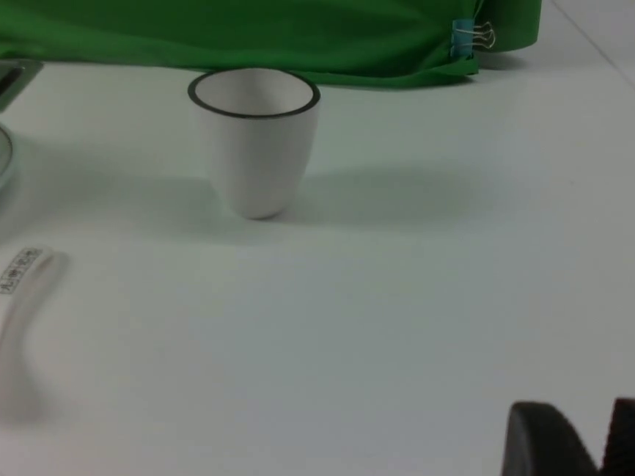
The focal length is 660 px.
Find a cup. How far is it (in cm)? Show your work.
Position in the image: (256, 101)
Edges: (249, 68), (277, 214)
Apparent size = sqrt((277 - 249)^2 + (214 - 68)^2) = 149 px
Physical size: about 9.3 cm
Depth = focal length * physical size / apparent size = 660 * 9.3 / 149 = 41.2 cm
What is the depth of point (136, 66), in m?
0.616
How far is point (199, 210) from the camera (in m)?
0.431
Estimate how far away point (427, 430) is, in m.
0.299
